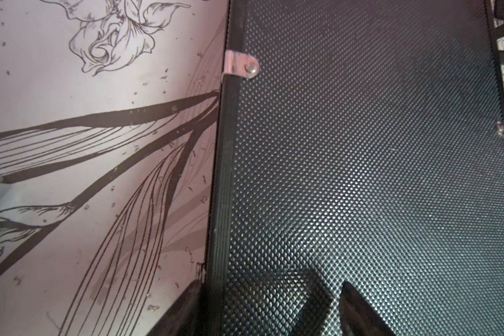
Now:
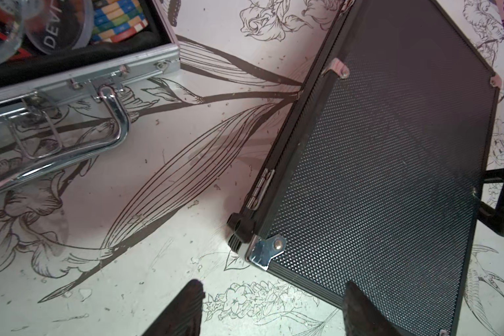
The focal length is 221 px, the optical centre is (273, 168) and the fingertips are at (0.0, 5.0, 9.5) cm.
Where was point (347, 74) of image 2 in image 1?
[254, 65]
